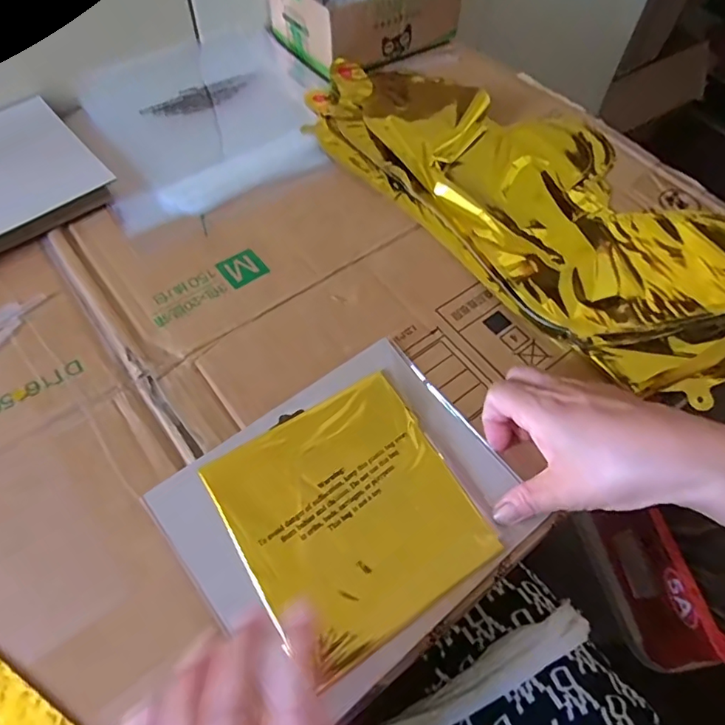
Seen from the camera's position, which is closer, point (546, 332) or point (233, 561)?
point (233, 561)

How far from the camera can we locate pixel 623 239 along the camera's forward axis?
45.6 cm

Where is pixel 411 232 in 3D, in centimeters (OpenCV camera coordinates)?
(4.2, -11.2, 46.1)

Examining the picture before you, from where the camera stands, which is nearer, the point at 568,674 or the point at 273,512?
the point at 273,512

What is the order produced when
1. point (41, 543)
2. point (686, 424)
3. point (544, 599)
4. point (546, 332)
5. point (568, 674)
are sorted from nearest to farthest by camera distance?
point (686, 424)
point (41, 543)
point (546, 332)
point (568, 674)
point (544, 599)

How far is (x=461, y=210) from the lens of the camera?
0.467 meters

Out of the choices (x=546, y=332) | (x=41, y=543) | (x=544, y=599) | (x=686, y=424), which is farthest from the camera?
(x=544, y=599)

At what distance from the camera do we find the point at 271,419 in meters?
0.358

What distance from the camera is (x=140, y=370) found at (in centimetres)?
38.2

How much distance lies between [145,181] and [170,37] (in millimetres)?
224

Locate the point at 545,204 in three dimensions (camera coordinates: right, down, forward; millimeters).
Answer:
(165, -143, 482)

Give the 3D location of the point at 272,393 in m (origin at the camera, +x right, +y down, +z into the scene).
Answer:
(-0.063, 0.021, 0.373)

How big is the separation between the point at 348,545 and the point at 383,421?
0.273ft

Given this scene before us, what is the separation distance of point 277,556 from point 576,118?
0.522 metres

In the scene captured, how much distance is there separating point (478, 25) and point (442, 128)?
1.428ft

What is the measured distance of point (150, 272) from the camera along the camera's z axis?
1.420ft

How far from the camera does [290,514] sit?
324 mm

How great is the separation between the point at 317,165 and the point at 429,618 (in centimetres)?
40.0

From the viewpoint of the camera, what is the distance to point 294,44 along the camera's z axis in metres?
0.611

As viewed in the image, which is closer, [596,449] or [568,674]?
[596,449]

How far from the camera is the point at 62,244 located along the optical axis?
44.8cm

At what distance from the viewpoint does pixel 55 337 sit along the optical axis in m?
0.396

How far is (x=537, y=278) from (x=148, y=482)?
321 millimetres
